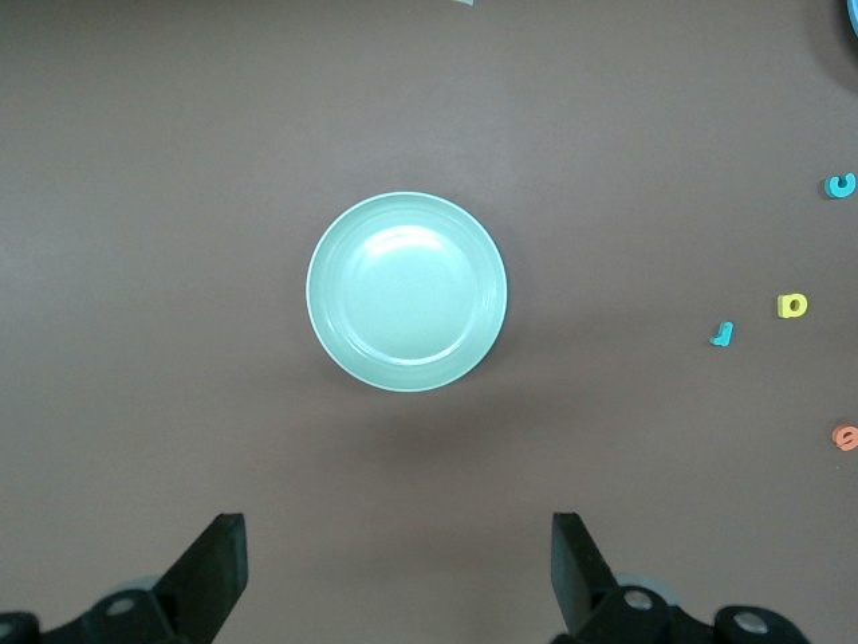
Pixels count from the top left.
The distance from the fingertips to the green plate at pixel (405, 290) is 37.6 centimetres.
